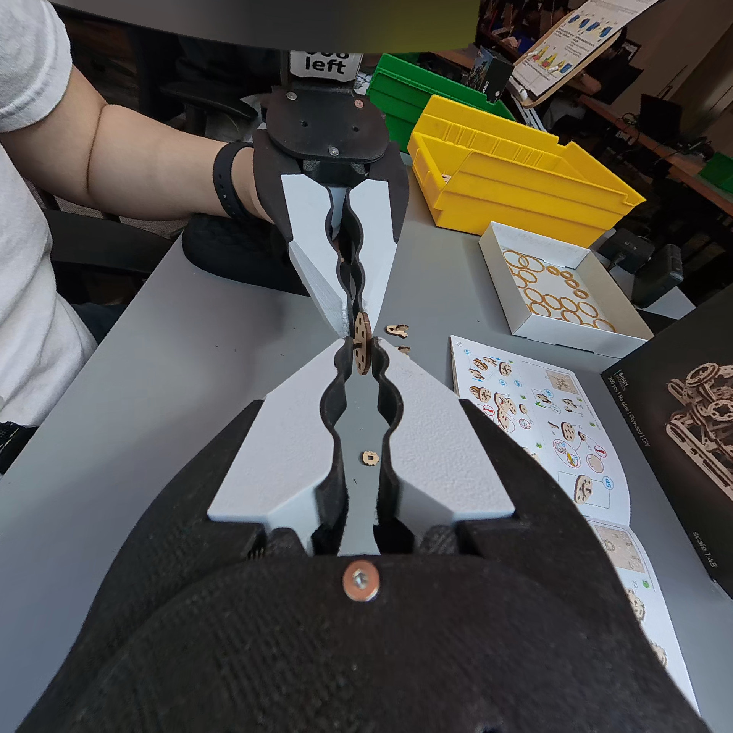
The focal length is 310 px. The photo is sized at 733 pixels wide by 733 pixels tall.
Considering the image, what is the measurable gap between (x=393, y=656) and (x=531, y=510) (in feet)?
0.13

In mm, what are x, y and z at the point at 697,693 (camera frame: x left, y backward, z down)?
(-196, -182, 193)

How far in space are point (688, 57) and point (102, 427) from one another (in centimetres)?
856.9

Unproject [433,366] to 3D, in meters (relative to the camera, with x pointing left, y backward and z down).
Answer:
(-0.062, -0.283, 0.000)

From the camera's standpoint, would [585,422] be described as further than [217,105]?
No

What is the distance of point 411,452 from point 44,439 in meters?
0.21

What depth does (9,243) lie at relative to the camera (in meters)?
0.19

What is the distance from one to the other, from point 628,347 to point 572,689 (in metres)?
0.42

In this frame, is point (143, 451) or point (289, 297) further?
point (289, 297)

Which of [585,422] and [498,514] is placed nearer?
[498,514]

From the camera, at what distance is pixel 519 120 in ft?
3.63

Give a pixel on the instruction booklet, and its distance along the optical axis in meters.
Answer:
(555, 428), 0.261 meters

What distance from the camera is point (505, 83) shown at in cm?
89.0

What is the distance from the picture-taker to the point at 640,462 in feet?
0.91

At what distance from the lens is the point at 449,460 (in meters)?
0.08

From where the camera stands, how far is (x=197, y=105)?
2.662 ft

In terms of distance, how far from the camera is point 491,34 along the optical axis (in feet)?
12.64

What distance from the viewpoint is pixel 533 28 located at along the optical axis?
12.115 feet

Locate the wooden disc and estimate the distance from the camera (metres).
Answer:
(361, 348), 0.152 metres
